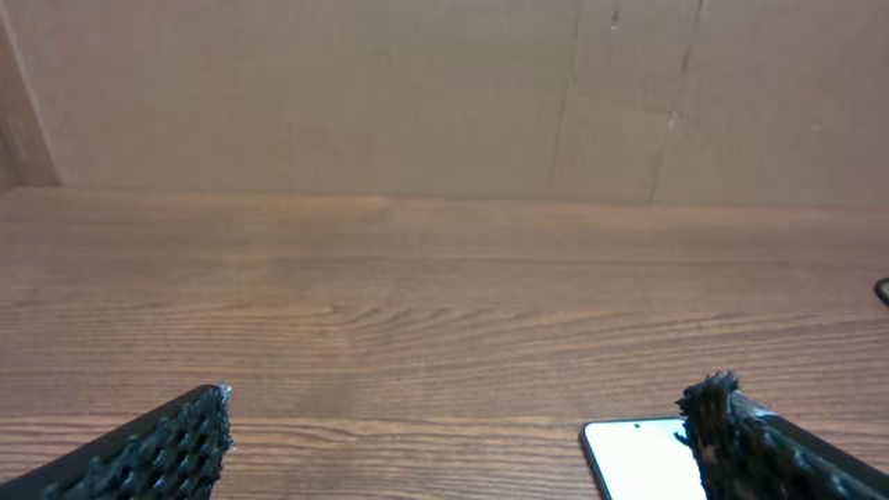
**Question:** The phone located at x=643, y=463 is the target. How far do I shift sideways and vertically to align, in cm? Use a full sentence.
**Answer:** To center the phone located at x=643, y=463 on the tool axis, the gripper moves 12.1 cm to the right and 16.4 cm down.

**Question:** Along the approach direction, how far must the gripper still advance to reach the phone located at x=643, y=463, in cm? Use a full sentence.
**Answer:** The approach-axis offset between the TCP and the phone located at x=643, y=463 is 11.8 cm.

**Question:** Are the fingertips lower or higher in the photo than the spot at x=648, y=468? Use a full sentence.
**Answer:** The fingertips are higher in the photo.

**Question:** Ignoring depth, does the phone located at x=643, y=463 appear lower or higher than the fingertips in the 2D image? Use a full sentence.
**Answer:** In the 2D image, the phone located at x=643, y=463 appears lower than the fingertips.

